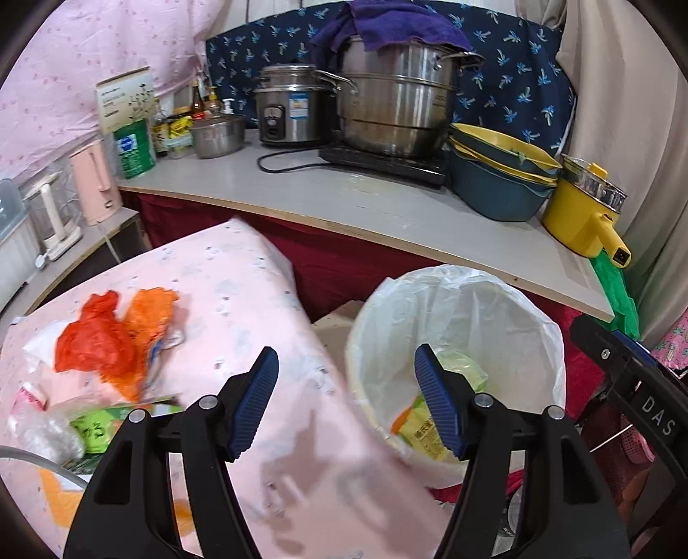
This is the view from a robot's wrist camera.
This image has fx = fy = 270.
1. I'm checking: the counter near (x=387, y=214) further than 60 cm from the camera?
no
2. Compute the depth of the spot at pixel (x=314, y=125) in camera coordinates. (Unit: centimeters)
65.0
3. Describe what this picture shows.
A kitchen-like area seen past black gripper jaws, with a table of plastic bags and packets, a bin lined with a white bag, and a grey counter holding pots, basins and other kitchenware.
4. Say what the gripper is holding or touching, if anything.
The gripper isn't holding or touching anything.
5. distance the counter near (x=387, y=214) and the spot at pixel (x=481, y=404)
(Unit: centimeters)
36.1
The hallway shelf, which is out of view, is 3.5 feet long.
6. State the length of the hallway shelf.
The hallway shelf is 3.5 feet long.
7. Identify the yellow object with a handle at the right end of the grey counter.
It is a yellow cooking pot with a lid.
8. The spot at pixel (x=334, y=422) or the spot at pixel (x=487, y=79): which one is nearer the camera?
spot at pixel (x=334, y=422)
